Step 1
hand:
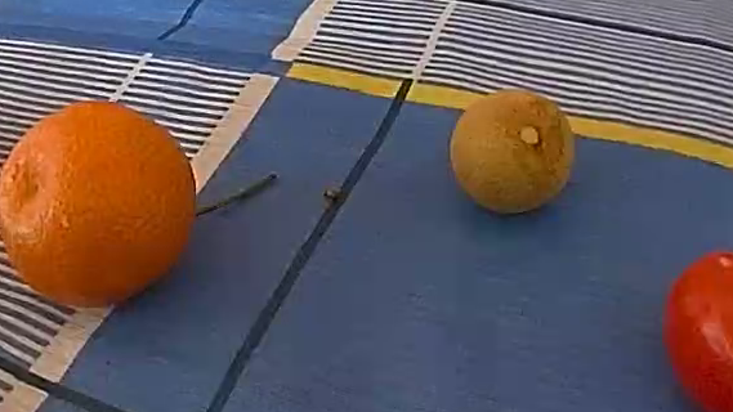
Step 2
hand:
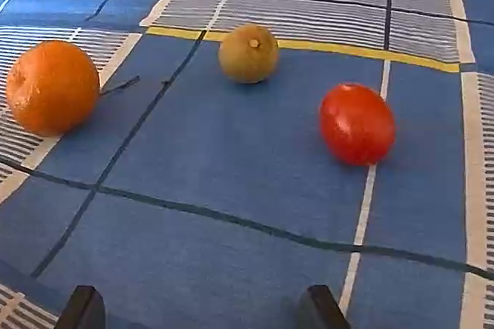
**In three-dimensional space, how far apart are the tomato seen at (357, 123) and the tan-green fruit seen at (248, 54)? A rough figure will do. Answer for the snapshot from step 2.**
6 centimeters.

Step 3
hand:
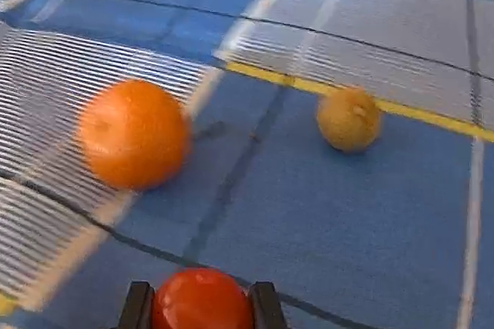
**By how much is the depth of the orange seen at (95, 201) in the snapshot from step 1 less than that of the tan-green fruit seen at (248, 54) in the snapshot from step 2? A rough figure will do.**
5 centimeters.

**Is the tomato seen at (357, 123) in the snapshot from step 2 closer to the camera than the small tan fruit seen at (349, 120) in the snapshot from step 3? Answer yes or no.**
Yes.

